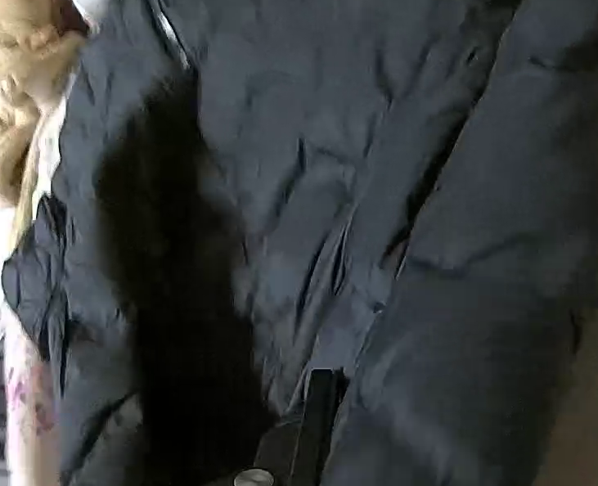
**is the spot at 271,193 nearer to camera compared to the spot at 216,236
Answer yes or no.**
Yes.

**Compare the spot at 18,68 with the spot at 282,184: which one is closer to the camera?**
The spot at 282,184.

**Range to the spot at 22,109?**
Roughly 79.6 centimeters.

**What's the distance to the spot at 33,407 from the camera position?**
Roughly 56.9 centimeters.

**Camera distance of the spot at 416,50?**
Roughly 17.7 centimeters.

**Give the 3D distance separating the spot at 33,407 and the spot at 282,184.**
Roughly 53.6 centimeters.

